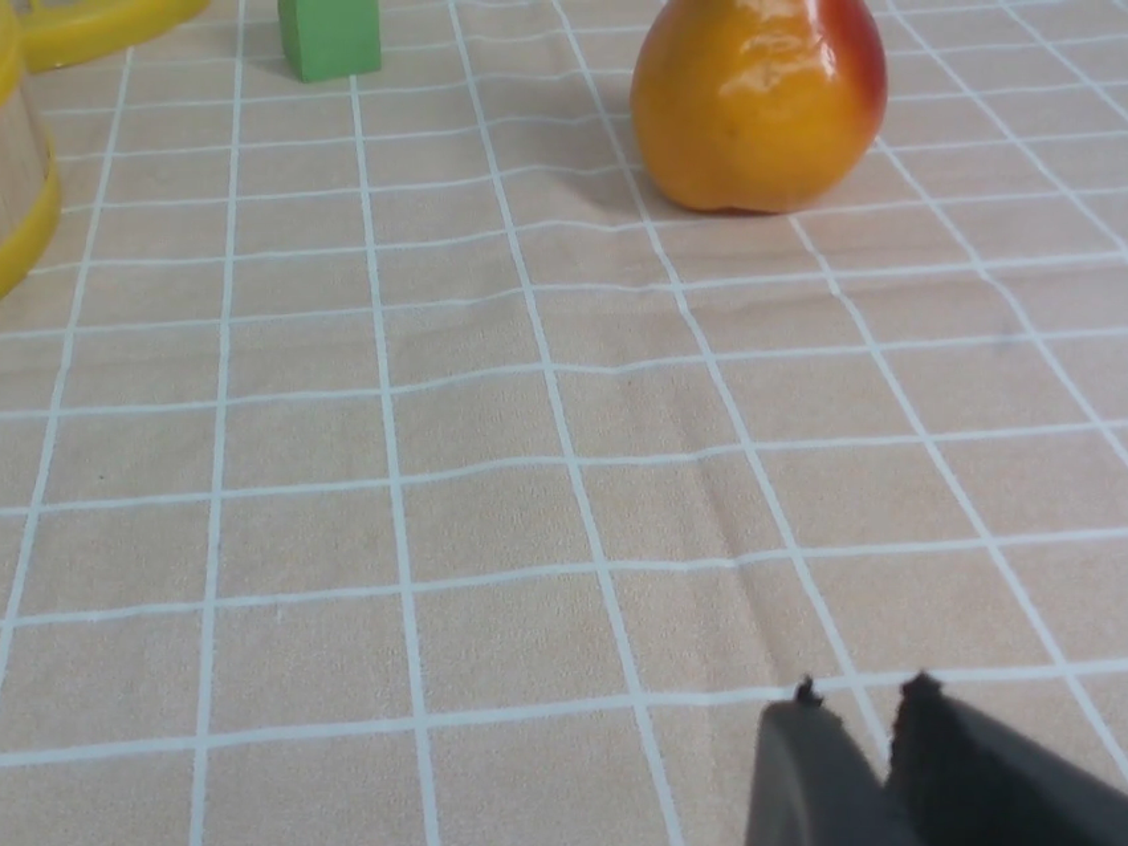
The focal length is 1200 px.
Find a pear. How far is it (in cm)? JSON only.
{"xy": [752, 101], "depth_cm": 36.2}
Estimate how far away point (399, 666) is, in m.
0.278
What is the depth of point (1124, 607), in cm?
27.7
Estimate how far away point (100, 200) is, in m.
0.437
